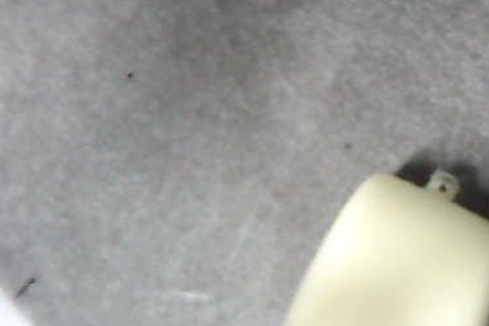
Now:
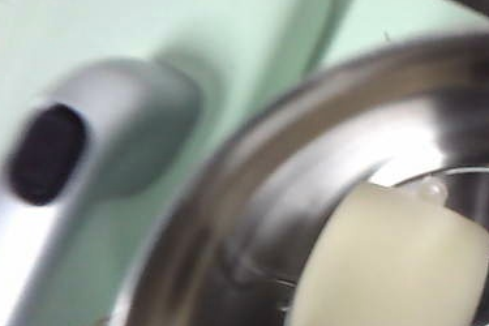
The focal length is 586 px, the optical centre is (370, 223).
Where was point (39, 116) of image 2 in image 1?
out of view
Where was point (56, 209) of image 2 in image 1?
out of view
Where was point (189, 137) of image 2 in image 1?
out of view
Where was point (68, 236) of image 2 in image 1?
out of view
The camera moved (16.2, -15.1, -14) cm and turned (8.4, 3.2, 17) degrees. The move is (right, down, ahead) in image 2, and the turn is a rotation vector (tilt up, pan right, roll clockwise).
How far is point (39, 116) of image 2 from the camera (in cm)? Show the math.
Same point in image 1: out of view, so can't triangulate
Depth by eye ≈ 13.2 cm
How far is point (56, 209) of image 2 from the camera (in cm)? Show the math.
Same point in image 1: out of view, so can't triangulate
Depth by eye ≈ 13.2 cm
